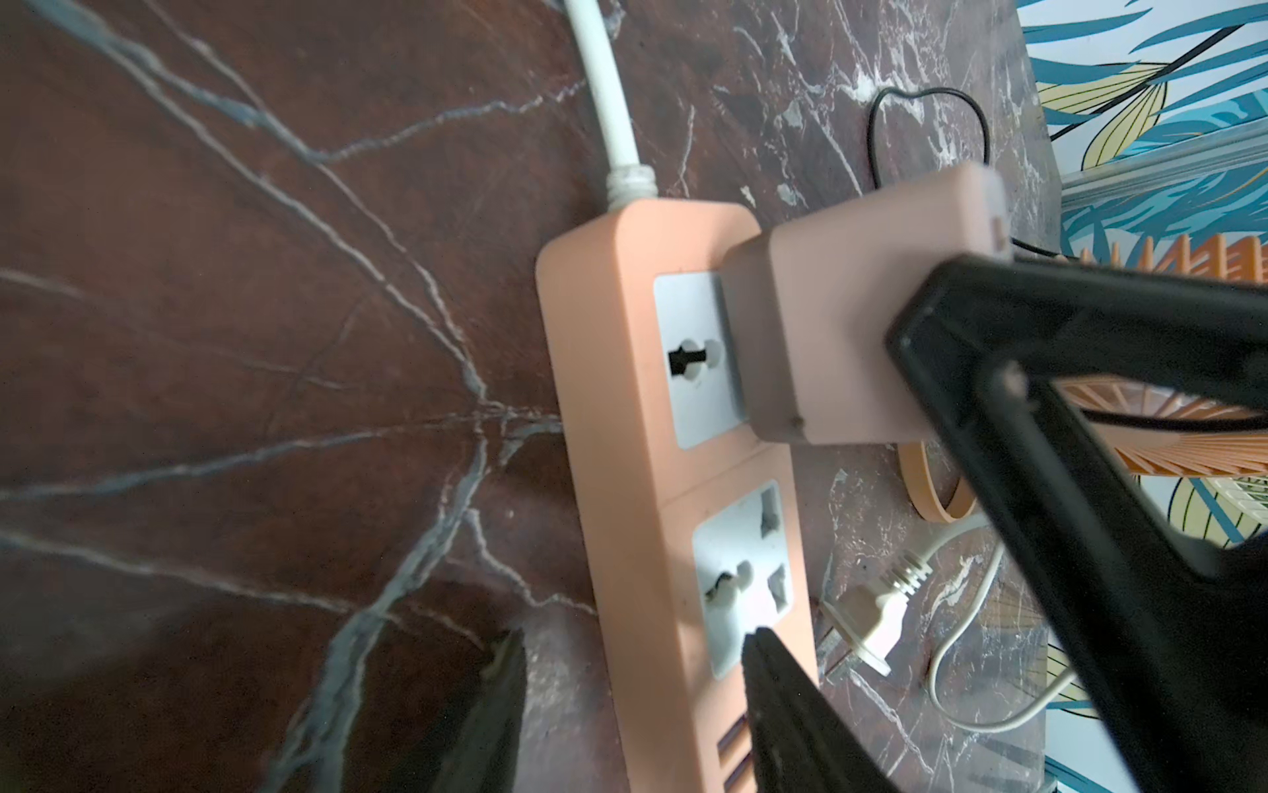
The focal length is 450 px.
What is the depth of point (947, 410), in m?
0.07
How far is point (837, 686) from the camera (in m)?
0.20
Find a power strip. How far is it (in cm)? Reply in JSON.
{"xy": [684, 488], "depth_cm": 9.3}
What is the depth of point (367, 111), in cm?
8.3
